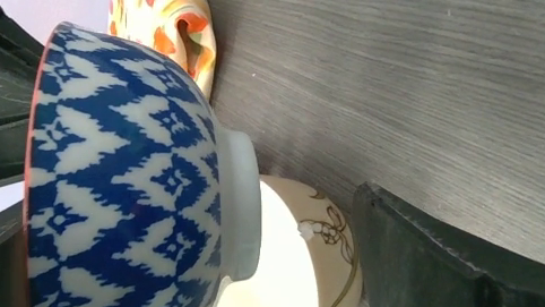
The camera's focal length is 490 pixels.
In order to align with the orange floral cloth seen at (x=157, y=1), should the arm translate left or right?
From what I can see, left.
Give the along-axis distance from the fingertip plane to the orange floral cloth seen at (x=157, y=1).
The orange floral cloth seen at (x=157, y=1): 26.9 centimeters.
